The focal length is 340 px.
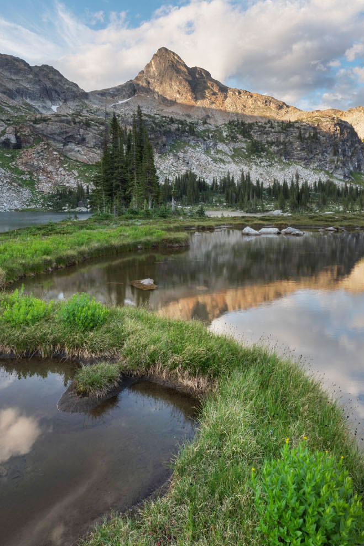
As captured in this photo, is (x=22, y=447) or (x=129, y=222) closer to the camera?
(x=22, y=447)

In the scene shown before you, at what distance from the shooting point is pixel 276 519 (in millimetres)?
3926

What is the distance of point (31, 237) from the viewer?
119 ft

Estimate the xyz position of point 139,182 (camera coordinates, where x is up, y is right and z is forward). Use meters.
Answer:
(19.72, -8.91, 71.10)

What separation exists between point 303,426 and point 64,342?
7600 millimetres

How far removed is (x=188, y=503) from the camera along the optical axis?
5.23 metres

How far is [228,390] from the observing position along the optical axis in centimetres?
831

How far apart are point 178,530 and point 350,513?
2.35 meters

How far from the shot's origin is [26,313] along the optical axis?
12.3 meters

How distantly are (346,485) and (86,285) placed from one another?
66.5 feet

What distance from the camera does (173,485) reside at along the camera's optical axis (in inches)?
232

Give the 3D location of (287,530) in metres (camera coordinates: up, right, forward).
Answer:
(-2.77, 1.16, 3.90)

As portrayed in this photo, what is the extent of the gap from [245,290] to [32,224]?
52475 millimetres

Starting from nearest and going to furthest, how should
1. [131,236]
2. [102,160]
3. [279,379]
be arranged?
[279,379]
[131,236]
[102,160]

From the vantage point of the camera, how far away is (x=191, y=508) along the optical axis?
5.16m

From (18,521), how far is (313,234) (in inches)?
2414

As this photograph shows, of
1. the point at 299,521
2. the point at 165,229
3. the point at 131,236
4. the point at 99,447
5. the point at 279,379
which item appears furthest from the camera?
the point at 165,229

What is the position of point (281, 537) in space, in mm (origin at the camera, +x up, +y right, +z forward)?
(-2902, 1121, 3991)

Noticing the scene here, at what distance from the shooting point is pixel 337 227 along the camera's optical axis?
72.8m

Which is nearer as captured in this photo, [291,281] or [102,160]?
[291,281]

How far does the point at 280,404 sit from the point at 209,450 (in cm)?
224

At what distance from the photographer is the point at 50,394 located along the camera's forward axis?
30.8 ft

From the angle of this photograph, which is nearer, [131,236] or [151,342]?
[151,342]
